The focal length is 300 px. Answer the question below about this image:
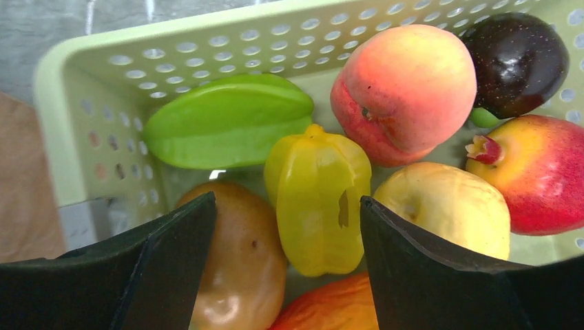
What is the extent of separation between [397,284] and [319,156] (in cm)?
6.8

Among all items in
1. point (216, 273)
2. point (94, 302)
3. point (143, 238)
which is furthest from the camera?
point (216, 273)

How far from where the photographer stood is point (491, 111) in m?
0.19

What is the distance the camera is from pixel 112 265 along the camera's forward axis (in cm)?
6.8

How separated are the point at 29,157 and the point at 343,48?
0.658 feet

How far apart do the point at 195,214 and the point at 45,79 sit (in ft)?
0.26

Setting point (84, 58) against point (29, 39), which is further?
point (29, 39)

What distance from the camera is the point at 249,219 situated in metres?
0.15

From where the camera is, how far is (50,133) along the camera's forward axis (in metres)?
0.12

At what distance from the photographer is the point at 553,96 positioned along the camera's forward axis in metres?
0.20

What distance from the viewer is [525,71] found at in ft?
0.55

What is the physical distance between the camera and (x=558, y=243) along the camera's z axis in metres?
0.22

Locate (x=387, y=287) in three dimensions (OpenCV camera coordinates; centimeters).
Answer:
(3.1, 4.2, 10.2)

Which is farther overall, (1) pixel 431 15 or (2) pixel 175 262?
(1) pixel 431 15

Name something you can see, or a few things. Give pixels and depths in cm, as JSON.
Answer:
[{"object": "pale green basket", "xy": [173, 34], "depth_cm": 12.5}, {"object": "dark purple plum", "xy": [520, 62], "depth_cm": 16.7}, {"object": "green fruit", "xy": [227, 124], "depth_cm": 15.8}, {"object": "yellow fruit", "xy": [317, 206], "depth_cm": 14.7}]

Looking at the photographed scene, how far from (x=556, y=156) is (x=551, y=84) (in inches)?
1.72

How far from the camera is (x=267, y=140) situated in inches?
6.50

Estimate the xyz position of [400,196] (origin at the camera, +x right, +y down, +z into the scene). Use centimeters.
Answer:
(5.6, 1.8, 16.1)
